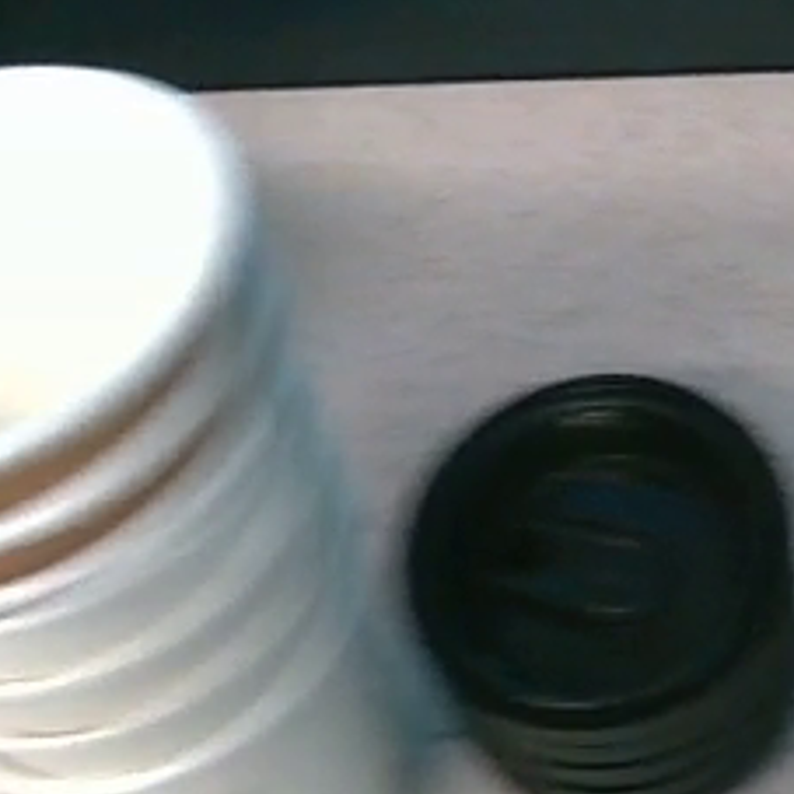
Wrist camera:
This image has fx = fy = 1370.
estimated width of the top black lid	85 millimetres
